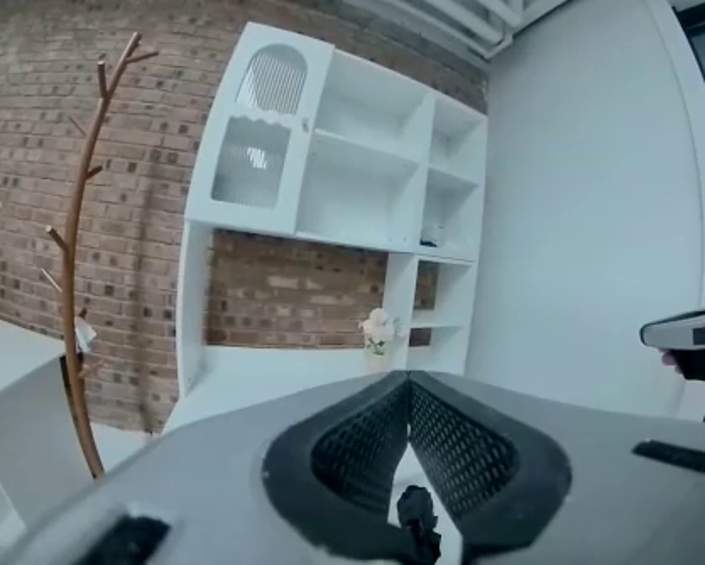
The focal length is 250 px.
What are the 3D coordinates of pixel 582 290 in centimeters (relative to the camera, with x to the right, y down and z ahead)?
(87.9, 5.7, 74.9)

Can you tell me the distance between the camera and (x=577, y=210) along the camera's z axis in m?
0.760

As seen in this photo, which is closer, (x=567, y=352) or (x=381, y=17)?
(x=567, y=352)

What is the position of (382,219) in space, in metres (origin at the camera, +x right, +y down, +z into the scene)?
(0.122, -0.262, 1.030)

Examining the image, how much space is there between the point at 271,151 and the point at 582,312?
4.023 ft

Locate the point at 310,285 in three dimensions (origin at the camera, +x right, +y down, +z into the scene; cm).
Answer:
(-17.4, 1.2, 106.6)

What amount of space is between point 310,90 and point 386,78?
1.034 feet

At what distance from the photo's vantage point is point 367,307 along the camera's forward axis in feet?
3.779

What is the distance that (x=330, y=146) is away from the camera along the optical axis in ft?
2.573

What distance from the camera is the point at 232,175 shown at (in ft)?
2.125

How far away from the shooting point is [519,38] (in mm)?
916

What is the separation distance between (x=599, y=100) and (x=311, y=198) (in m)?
1.295

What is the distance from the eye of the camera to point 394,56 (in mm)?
1019

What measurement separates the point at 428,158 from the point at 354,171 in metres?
0.309

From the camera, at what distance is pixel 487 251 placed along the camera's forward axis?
1.256 metres

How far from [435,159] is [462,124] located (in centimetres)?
21.1

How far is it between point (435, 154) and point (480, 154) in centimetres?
24.6

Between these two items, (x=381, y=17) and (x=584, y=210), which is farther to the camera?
(x=381, y=17)

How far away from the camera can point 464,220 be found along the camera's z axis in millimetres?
979

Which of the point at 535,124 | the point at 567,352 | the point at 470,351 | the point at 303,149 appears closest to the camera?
the point at 303,149

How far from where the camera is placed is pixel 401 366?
2.920 feet

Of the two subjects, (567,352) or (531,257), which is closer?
(567,352)

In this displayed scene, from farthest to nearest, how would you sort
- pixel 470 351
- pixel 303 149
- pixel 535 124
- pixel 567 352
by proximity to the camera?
pixel 470 351 → pixel 535 124 → pixel 567 352 → pixel 303 149
